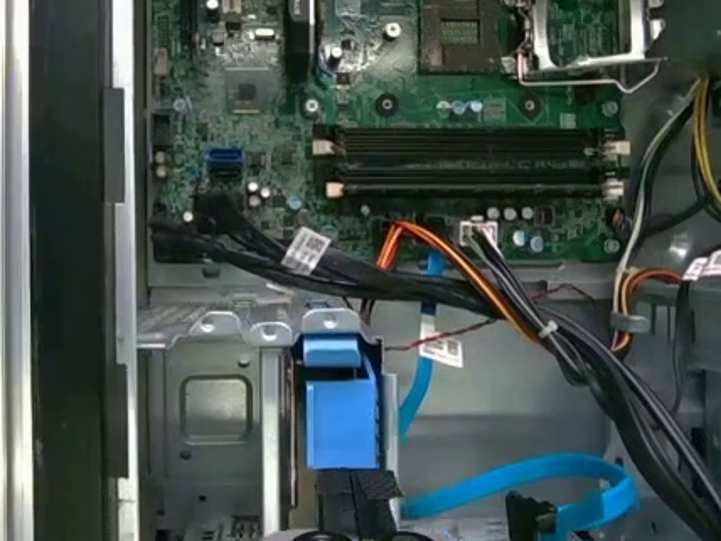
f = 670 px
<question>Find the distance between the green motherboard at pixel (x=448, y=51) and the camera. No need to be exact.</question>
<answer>346 mm</answer>
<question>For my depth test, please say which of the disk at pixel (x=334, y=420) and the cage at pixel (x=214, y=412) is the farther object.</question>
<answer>the cage</answer>
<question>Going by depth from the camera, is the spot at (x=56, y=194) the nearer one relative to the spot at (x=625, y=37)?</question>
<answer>yes</answer>
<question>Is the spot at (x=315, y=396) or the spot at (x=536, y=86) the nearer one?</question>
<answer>the spot at (x=315, y=396)</answer>
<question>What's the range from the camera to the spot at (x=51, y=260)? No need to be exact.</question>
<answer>174 mm</answer>
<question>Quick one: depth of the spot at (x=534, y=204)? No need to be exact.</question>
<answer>354 mm</answer>
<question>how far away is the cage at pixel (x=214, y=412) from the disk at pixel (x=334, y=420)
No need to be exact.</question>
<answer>169 mm</answer>
